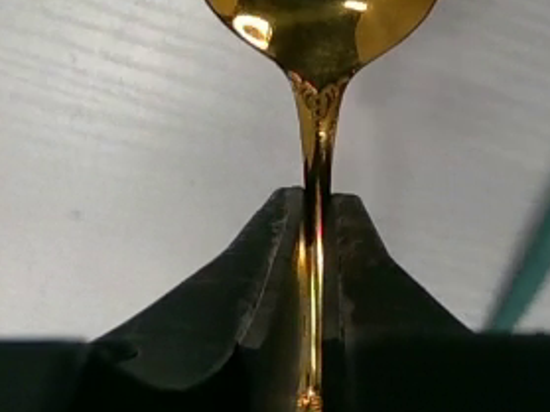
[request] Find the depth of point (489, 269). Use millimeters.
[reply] 188 millimetres
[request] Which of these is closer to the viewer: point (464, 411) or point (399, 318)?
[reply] Point (464, 411)
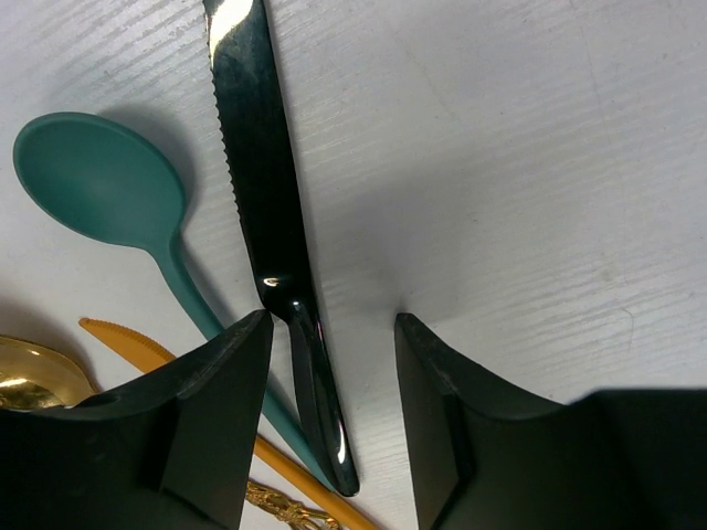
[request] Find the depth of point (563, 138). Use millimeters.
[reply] 117 millimetres
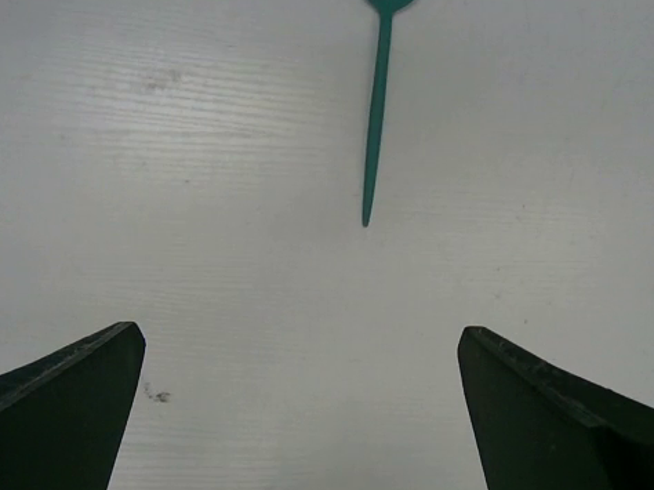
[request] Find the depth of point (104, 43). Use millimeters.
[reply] 320 millimetres
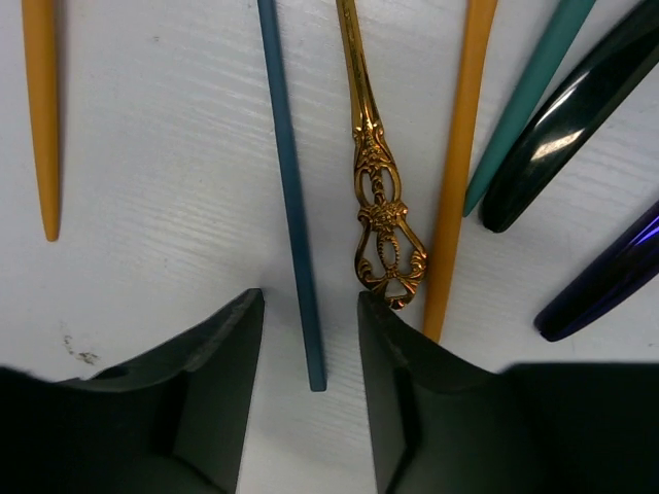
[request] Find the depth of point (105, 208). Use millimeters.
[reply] 143 millimetres
